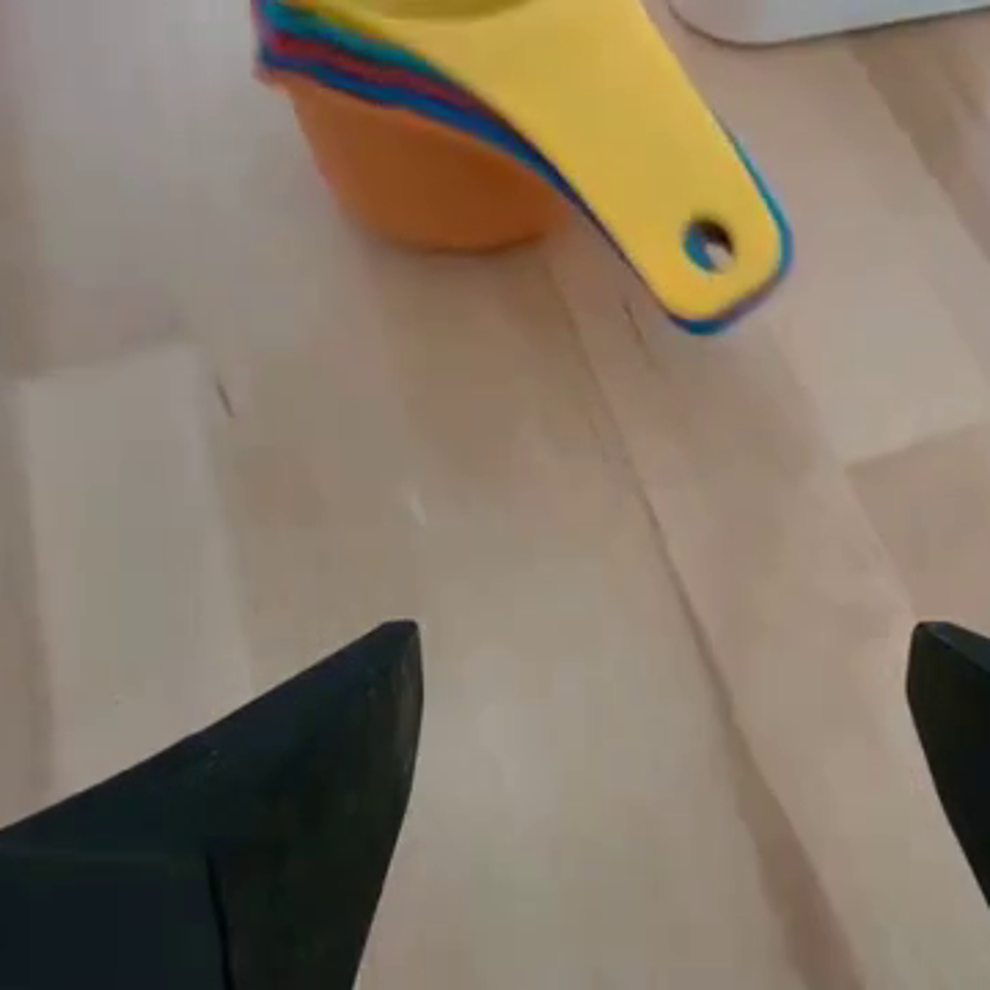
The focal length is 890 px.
Does aligning the hand with the orange cup involve moving right?
A) Yes
B) No
Answer:
B
Forward distance along the gripper's pointing direction, fingertips to the orange cup?
A) 2.6 centimeters
B) 12.3 centimeters
C) 26.9 centimeters
D) 5.6 centimeters
Answer:
B
how about the orange cup, up or down from the gripper's centerline in the gripper cam?
A) up
B) down
Answer:
A
